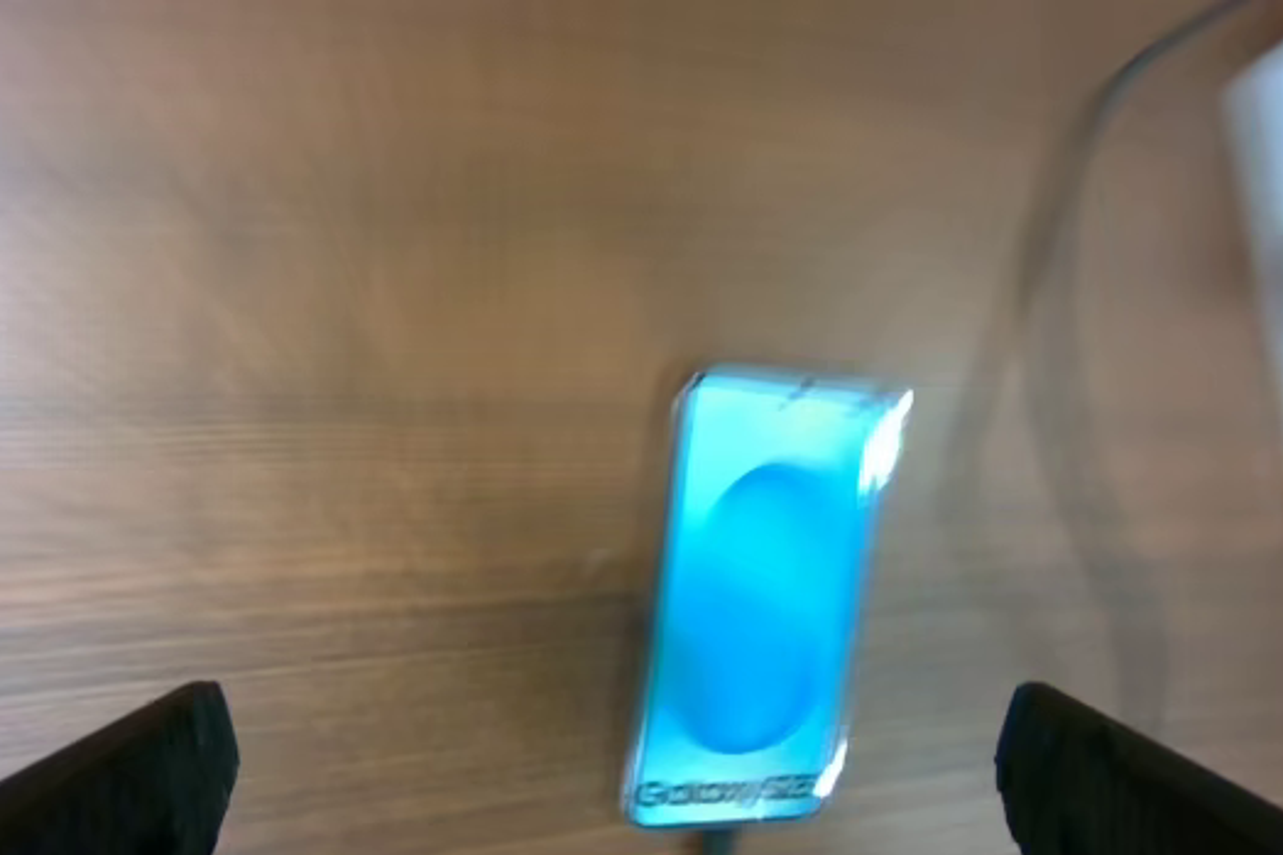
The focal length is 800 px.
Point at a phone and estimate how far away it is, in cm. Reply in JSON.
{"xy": [789, 437], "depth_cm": 24.7}
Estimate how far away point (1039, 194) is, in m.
0.277
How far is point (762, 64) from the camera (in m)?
0.238
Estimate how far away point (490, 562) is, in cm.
23.2
